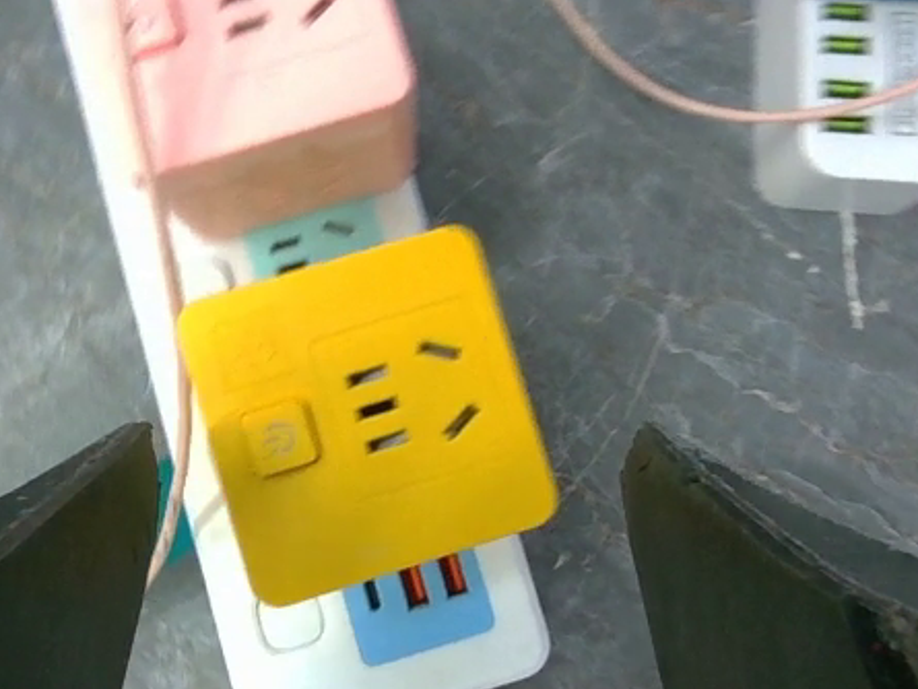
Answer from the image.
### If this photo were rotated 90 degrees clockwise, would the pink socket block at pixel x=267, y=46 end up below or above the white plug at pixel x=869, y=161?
Above

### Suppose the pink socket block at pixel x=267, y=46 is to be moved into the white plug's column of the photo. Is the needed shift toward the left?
No

